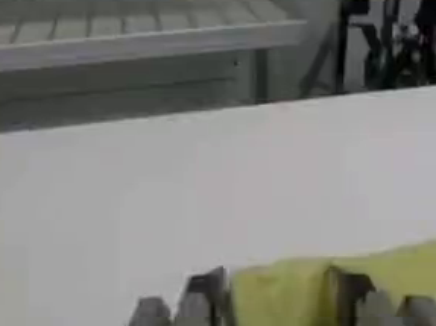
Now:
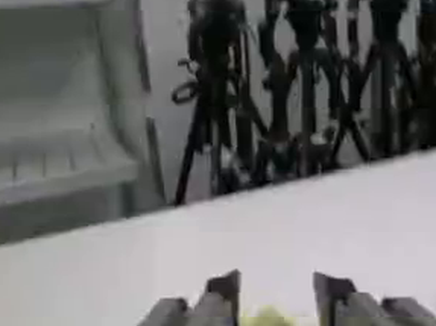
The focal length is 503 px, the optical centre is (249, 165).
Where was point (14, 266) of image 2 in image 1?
[259, 138]
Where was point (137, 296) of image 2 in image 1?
out of view
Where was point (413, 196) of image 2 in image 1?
out of view
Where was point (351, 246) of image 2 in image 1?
out of view
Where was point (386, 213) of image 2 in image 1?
out of view
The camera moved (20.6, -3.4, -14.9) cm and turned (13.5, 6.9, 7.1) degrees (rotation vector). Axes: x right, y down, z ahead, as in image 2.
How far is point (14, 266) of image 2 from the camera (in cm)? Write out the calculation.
In image 1: (259, 138)
Lens distortion: small
With the camera's turn undone = (259, 138) rotated by (-13.5, -6.9, -7.1) degrees = (202, 260)
Disparity in x = 202 − 14 = 188 px
Pixels from centre = 202 − 249 = -47 px
Depth = (focal length × move right − pixels from centre × move ahead) / disparity = (503 × 20.6 − (-47) × (-14.9)) / 188 = (10361.8 − 700.3) / 188 = 9661.5 / 188 = 51.4 cm
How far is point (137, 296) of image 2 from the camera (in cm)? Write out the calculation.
In image 1: out of view, so can't triangulate
Depth by eye ≈ 43.6 cm
